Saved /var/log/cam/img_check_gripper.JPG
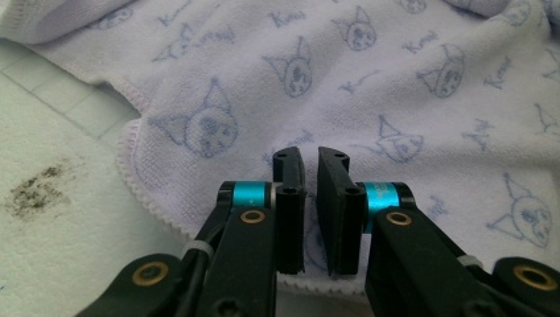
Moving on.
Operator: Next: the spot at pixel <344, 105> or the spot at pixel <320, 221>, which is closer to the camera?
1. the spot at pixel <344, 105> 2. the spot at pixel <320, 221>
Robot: 2
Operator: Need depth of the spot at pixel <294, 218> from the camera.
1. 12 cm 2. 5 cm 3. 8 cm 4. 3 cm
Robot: 3
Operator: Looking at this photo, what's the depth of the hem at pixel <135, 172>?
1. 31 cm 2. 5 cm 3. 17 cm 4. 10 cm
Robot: 4
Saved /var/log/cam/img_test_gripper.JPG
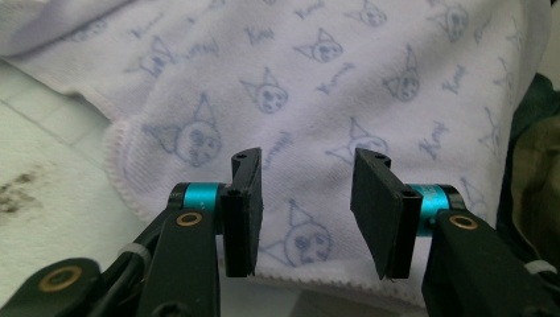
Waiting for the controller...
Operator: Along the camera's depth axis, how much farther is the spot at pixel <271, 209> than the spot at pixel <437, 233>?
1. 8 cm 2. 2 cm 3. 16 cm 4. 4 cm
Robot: 4
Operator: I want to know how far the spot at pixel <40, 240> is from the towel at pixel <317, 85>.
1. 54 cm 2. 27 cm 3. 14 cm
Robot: 3
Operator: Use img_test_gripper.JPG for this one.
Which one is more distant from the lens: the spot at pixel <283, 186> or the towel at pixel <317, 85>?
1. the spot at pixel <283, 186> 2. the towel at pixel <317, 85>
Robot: 2
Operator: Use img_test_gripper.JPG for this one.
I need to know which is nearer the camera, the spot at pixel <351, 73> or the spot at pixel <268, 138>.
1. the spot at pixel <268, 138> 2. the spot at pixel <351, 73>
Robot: 1
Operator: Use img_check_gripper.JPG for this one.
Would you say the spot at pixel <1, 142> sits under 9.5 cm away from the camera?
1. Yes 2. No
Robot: 2
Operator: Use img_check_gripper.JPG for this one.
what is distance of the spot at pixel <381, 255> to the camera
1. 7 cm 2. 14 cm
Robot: 1
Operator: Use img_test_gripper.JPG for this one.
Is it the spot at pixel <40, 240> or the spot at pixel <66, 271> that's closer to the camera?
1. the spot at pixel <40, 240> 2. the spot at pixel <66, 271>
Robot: 2
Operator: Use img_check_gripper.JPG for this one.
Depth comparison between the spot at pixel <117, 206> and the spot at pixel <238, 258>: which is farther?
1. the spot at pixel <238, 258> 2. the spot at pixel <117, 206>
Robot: 2
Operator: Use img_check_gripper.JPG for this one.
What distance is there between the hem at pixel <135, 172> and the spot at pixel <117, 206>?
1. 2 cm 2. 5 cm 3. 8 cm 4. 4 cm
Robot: 1
